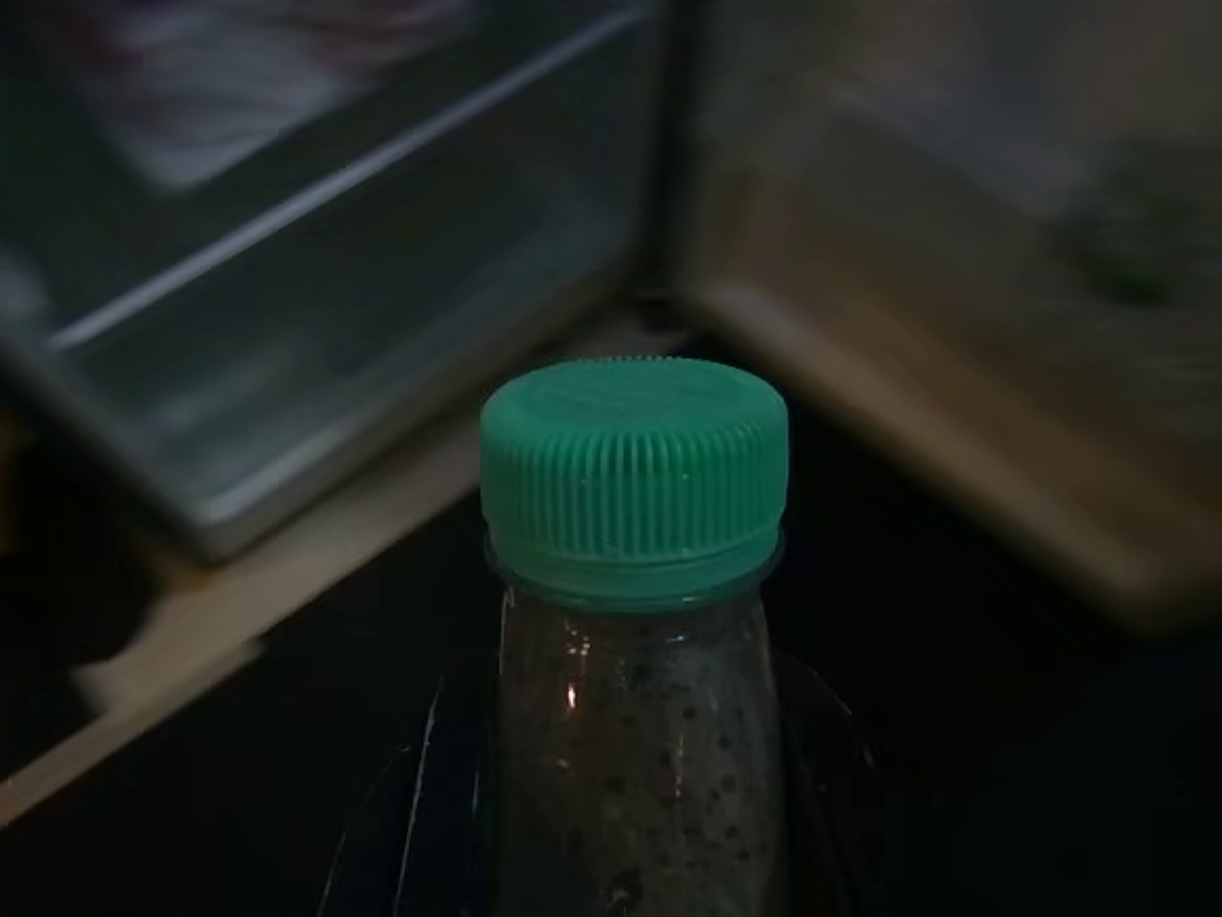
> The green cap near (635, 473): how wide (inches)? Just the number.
1.0
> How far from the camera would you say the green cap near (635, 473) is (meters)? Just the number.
0.069
